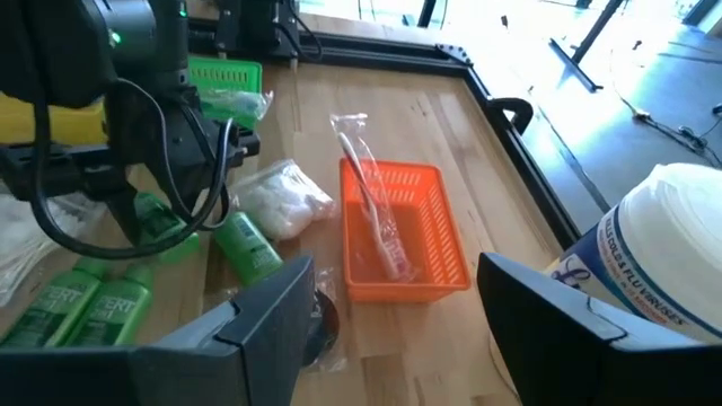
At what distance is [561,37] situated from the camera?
3.267m

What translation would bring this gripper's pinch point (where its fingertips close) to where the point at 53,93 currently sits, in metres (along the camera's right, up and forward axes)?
(-0.171, 0.074, 0.074)

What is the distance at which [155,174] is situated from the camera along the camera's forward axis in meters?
0.260

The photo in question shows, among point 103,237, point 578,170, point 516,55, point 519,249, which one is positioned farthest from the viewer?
point 516,55

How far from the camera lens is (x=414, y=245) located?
401mm

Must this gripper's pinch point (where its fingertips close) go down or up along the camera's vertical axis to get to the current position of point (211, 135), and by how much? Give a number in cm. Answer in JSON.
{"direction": "up", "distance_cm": 6.7}

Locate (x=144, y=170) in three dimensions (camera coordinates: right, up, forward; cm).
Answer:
(-24.0, 3.4, 38.9)

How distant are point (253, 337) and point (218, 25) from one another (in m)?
0.613

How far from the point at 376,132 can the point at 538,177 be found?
23.4 centimetres

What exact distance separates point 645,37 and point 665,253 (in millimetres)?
4686

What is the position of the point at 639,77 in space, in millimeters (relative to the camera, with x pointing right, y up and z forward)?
(2267, 1047, 3015)

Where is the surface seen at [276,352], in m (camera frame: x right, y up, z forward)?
(-0.018, -0.030, 0.072)

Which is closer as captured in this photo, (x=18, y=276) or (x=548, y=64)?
(x=18, y=276)

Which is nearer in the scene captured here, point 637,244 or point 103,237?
point 637,244

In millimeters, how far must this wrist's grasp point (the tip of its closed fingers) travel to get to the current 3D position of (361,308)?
247

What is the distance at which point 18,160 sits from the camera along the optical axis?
0.221 m

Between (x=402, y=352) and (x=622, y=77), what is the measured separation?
3523mm

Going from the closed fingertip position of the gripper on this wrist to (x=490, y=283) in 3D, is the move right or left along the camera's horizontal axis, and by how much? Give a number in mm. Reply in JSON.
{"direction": "right", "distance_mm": 22}

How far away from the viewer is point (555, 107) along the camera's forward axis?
2.441m

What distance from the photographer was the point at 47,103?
188 millimetres

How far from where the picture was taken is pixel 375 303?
1.139ft

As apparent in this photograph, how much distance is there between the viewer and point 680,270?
0.183 m

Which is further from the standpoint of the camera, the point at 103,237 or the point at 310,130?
the point at 310,130

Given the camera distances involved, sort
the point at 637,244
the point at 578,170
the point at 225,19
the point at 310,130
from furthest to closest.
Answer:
1. the point at 578,170
2. the point at 225,19
3. the point at 310,130
4. the point at 637,244

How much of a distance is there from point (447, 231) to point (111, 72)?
29.2cm

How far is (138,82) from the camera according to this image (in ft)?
0.801

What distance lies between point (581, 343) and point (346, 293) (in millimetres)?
298
